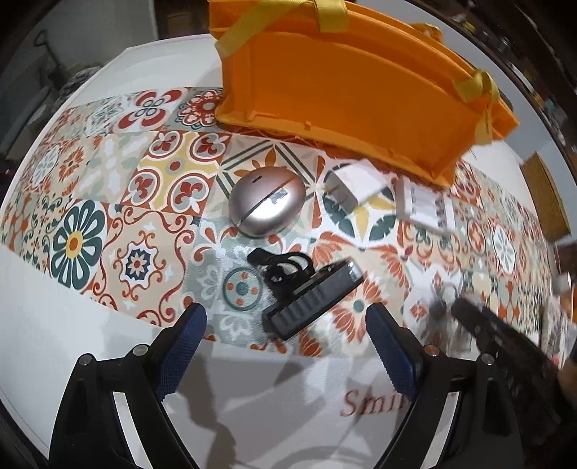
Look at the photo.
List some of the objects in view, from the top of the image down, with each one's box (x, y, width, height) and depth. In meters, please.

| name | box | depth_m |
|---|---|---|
| white power adapter | [325, 159, 62, 54] | 0.174 |
| black clip-on light | [247, 248, 118, 92] | 0.135 |

